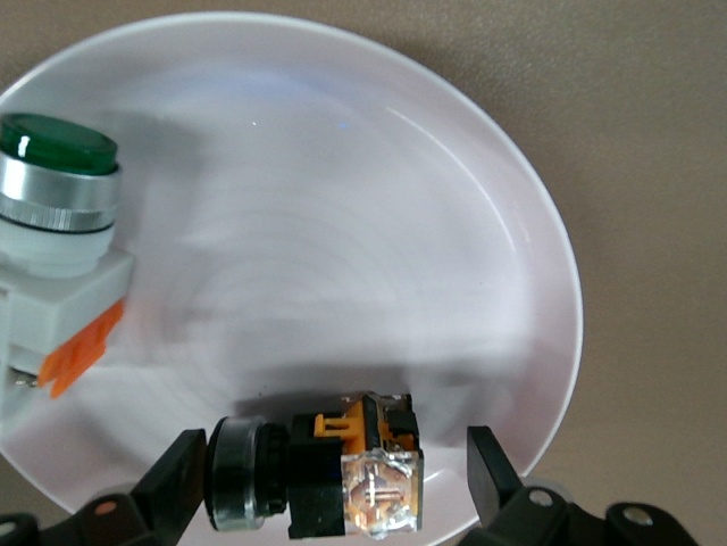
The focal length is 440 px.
Find a green-capped switch. Give the pixel, then the depth in cm.
Answer:
(x=55, y=245), 10.4cm
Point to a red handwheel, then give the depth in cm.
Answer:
Not visible
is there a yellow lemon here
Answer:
No
